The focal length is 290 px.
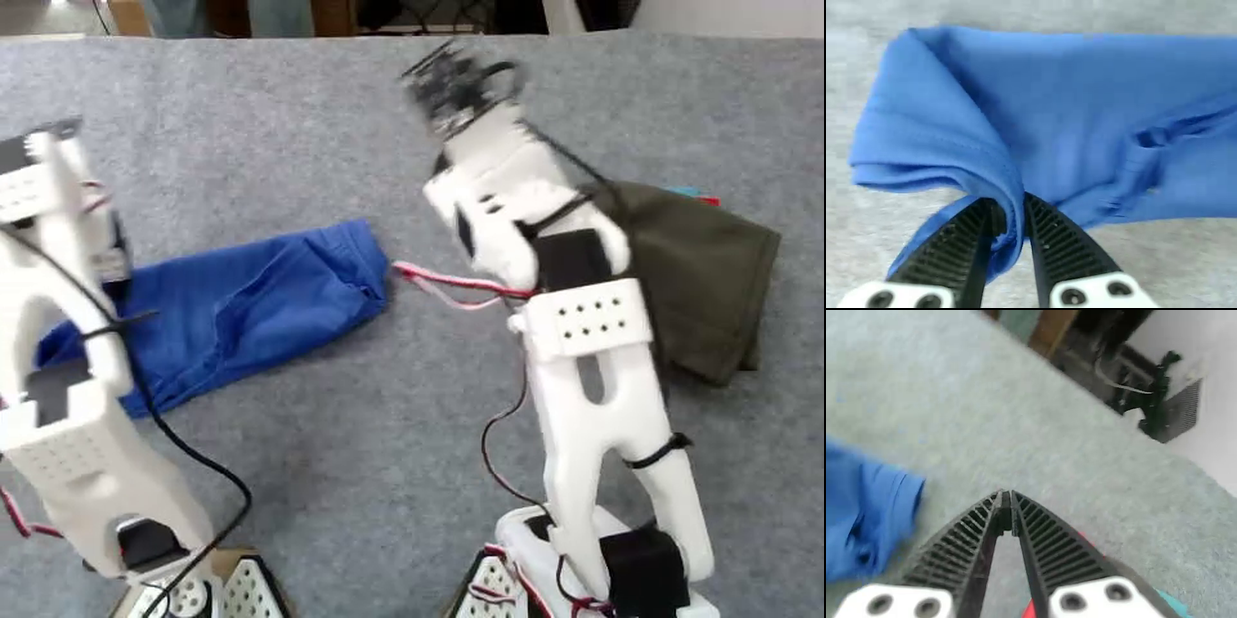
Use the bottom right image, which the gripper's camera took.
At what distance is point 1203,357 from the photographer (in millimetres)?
1268

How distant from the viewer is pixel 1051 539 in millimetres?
100

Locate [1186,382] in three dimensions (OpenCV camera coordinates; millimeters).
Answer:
(698, -347, 1290)

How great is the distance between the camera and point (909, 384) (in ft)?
1.073

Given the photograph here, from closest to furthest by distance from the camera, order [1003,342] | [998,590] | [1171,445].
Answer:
[998,590], [1003,342], [1171,445]

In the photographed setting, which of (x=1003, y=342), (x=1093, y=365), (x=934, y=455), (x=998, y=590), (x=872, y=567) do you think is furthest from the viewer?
(x=1093, y=365)

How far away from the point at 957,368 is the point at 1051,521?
299mm

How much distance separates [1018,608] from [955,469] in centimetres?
14.9

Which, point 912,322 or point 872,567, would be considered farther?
point 912,322

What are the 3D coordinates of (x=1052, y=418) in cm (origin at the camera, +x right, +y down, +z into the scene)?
(3.3, -5.5, 38.1)

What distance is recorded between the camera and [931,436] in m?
0.311

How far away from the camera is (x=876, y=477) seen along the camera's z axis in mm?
260

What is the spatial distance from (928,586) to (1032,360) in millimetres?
374

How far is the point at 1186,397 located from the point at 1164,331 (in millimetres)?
421

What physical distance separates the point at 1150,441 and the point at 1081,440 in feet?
0.393

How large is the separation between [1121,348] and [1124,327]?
0.346ft

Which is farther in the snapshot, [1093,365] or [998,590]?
[1093,365]

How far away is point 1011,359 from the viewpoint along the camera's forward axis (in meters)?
0.396

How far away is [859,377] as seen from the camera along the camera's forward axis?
30.9 cm

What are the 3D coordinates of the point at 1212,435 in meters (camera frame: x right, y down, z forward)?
(0.590, -0.081, 0.938)

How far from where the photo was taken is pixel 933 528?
0.905 feet

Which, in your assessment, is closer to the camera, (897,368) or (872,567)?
(872,567)

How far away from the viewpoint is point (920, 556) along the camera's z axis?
8.9cm
